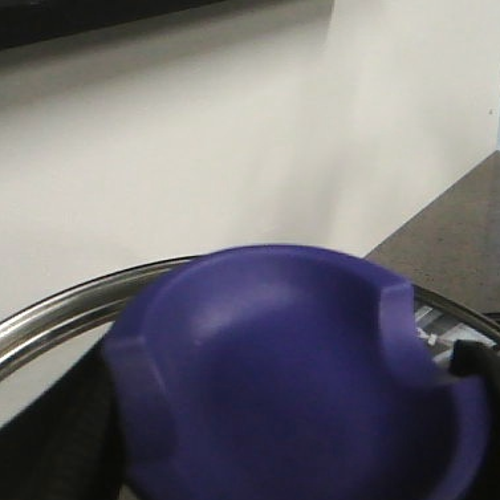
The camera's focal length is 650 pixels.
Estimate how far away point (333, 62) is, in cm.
53.2
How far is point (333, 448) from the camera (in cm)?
9.2
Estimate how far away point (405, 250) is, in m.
0.677
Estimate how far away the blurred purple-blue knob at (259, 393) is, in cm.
9.2
